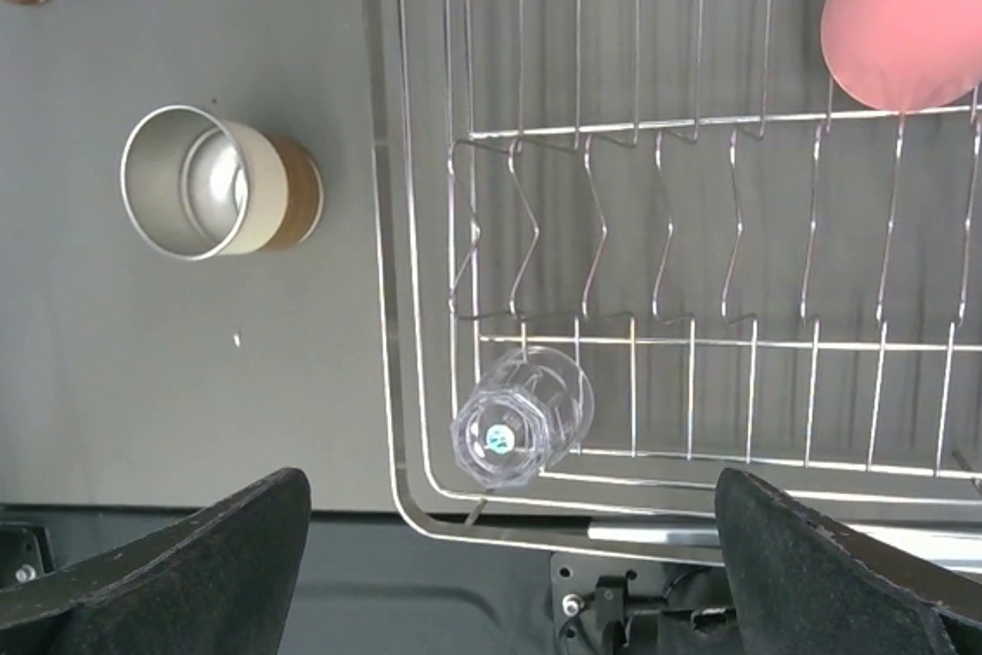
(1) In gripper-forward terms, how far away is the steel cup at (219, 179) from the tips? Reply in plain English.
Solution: About 27.0 cm.
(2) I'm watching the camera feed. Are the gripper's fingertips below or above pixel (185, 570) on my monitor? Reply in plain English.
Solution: The gripper's fingertips appear above pixel (185, 570) in the image.
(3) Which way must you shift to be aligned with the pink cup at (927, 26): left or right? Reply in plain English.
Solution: Right.
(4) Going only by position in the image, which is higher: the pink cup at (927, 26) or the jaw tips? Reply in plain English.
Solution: The pink cup at (927, 26) is higher in the image.
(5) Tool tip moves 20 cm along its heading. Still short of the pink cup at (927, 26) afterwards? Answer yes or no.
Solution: no
